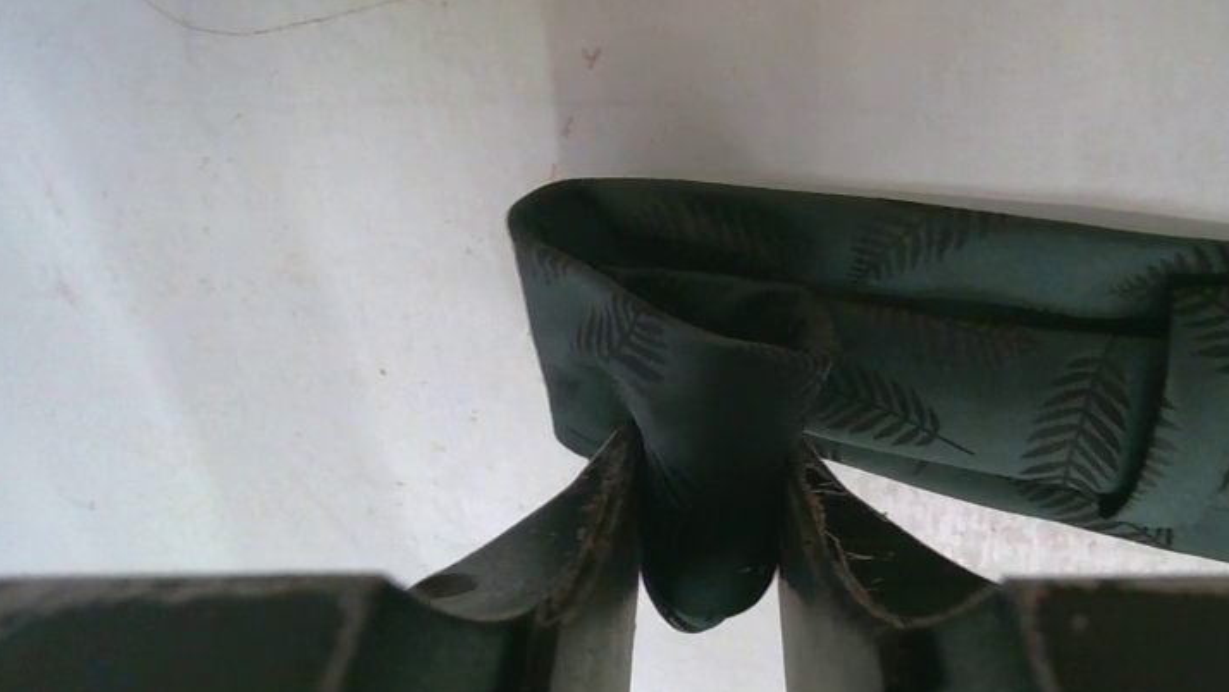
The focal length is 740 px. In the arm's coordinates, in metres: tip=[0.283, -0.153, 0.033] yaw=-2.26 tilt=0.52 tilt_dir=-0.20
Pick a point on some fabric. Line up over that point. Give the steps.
Fabric: pixel (1162, 391)
Going straight down, the gripper lands at: (712, 445)
Gap right in the image ≈ 0.081 m
Gap up in the image ≈ 0.018 m
Image right, in the arm's axes = (cos(yaw), sin(yaw)) = (cos(-2.26), sin(-2.26)) = (-0.636, -0.772)
Image up, in the arm's axes = (-sin(yaw), cos(yaw)) = (0.772, -0.636)
Move = gap right × image right + gap up × image up = 0.081 × (-0.636, -0.772) + 0.018 × (0.772, -0.636) = (-0.038, -0.074) m
Target = tip + move = (0.283, -0.153) + (-0.038, -0.074) = (0.245, -0.227) m
Distance to move = √((-0.038)² + (-0.074)²) = 0.083 m
Lined up to begin with (within 0.02 m)? 0.083 ≥ 0.02, so no
